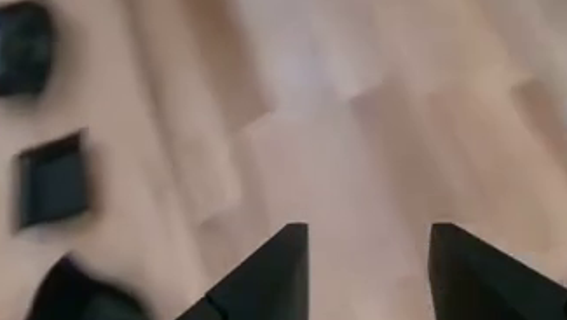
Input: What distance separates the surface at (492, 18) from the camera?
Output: 34.5 cm
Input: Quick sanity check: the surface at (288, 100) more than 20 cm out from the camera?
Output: yes
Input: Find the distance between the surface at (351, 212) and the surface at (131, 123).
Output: 18.2 cm
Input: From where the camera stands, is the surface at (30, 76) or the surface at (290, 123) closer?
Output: the surface at (290, 123)
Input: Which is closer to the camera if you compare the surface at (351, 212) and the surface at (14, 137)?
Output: the surface at (351, 212)
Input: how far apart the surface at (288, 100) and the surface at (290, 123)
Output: 1.7 cm
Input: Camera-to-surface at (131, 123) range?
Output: 42.3 cm
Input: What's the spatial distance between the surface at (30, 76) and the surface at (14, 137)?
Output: 5.3 cm
